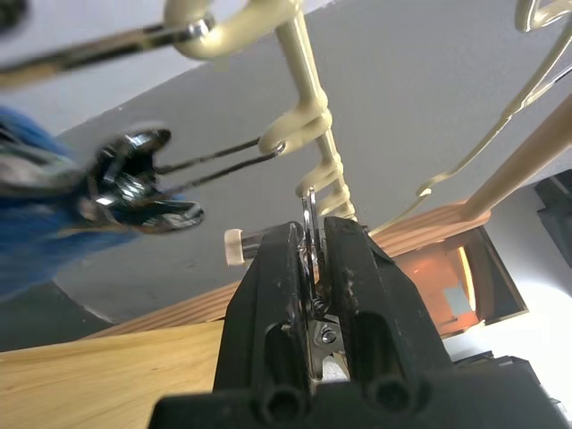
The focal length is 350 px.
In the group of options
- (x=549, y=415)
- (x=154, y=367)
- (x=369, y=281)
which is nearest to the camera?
(x=549, y=415)

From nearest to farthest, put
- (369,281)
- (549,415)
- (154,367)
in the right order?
(549,415) < (369,281) < (154,367)

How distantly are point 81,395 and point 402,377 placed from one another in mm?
313

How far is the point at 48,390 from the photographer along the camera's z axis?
0.256 metres

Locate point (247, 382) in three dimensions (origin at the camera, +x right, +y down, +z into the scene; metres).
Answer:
(-0.007, 0.029, 0.060)

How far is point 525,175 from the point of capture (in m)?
0.322

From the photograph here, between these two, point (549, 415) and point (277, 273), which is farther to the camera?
point (277, 273)

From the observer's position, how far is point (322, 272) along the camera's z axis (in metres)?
0.091

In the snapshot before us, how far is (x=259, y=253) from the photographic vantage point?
85 mm

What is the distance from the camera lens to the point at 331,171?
0.380ft

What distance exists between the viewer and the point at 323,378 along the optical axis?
7.8 centimetres

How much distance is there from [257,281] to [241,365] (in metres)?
0.018

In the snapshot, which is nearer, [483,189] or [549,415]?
[549,415]

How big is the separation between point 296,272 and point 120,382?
321mm

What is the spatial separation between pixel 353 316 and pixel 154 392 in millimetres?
372

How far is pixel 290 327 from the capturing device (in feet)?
0.212

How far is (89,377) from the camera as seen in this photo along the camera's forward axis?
291 millimetres

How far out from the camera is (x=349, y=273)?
72mm

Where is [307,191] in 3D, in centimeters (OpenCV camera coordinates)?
(0.7, -0.7, 11.7)

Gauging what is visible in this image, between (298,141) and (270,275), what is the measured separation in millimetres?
55

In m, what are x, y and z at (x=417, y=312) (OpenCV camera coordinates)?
(0.025, 0.019, 0.066)

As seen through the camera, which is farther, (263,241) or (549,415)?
(263,241)

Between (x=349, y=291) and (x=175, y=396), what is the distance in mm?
35
